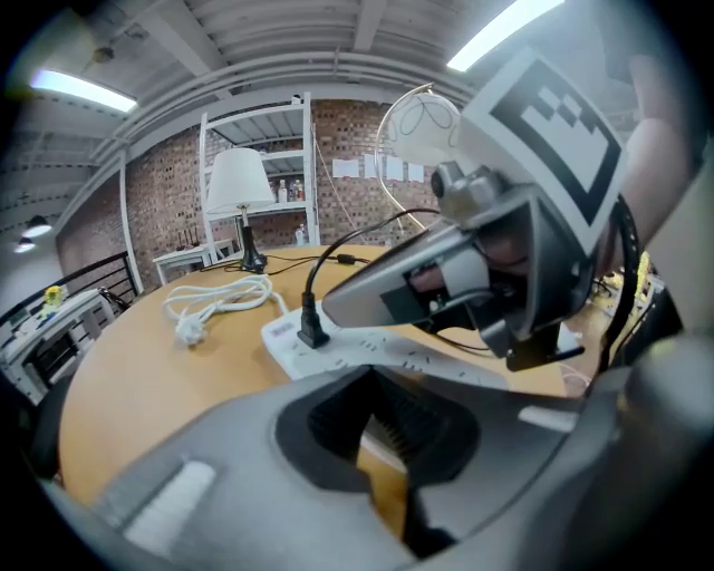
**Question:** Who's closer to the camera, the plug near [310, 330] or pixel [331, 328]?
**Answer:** plug near [310, 330]

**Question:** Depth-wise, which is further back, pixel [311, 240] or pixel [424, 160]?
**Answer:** pixel [311, 240]

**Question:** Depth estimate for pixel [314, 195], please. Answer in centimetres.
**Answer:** 155.8

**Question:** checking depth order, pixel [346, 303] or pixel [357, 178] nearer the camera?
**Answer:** pixel [346, 303]

